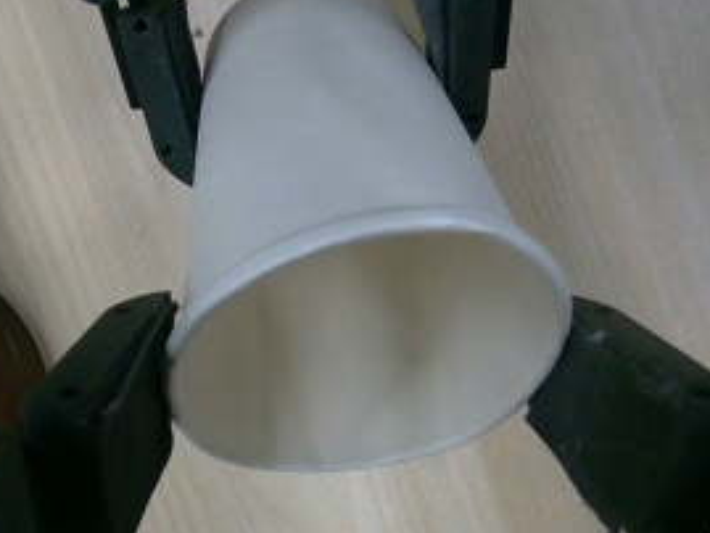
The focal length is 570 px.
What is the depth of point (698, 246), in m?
0.158
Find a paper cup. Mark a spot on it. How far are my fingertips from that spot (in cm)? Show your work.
Where the fingertips would meet: at (358, 326), depth ≈ 11.4 cm
Paper cup: at (368, 333), depth ≈ 10.6 cm
Forward = object depth - fingertip depth = 10.6 - 11.4 = -0.8 cm
Right of the fingertips ≈ 0.1 cm
Down from the fingertips ≈ 0.1 cm
Distance = √(forward² + right² + down²) = √((-0.8)² + 0.1² + 0.1²) = 0.8 cm
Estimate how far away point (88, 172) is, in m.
0.201
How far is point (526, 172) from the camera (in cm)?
16.7
